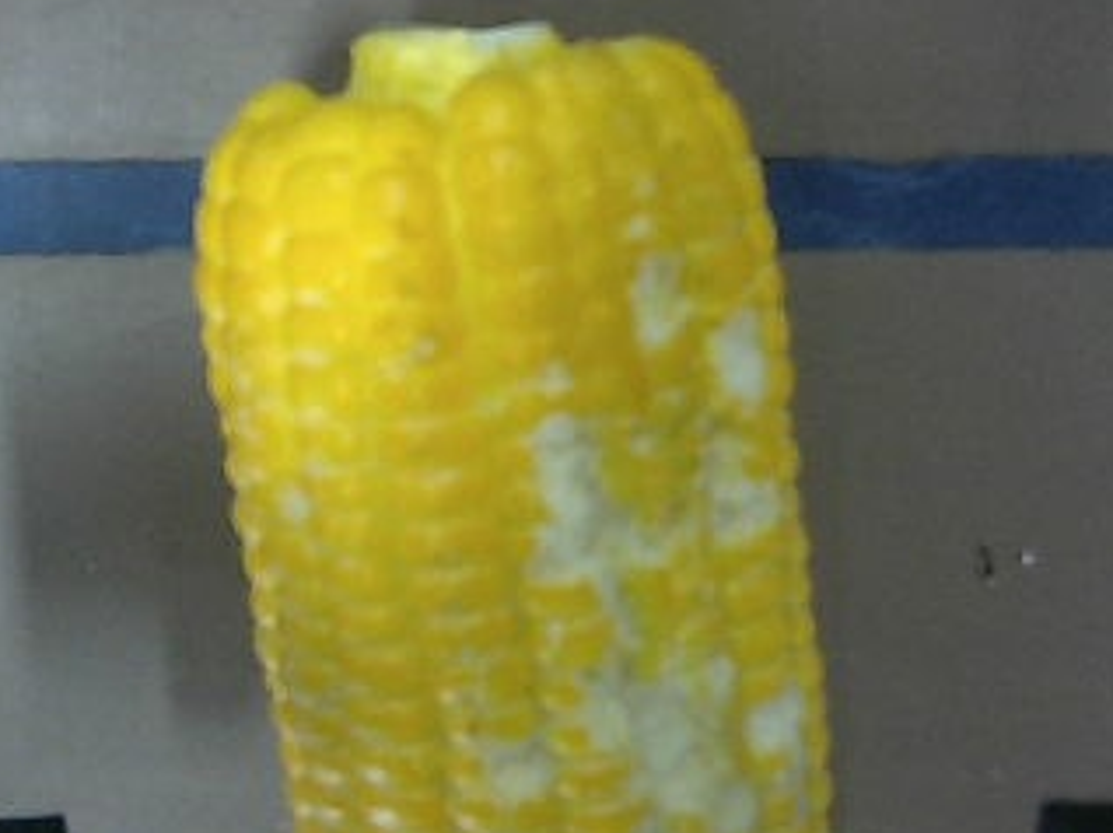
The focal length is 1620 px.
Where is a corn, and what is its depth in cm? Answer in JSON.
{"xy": [488, 267], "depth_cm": 12.7}
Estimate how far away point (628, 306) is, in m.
0.13
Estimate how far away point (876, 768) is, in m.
0.18
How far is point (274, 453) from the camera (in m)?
0.14
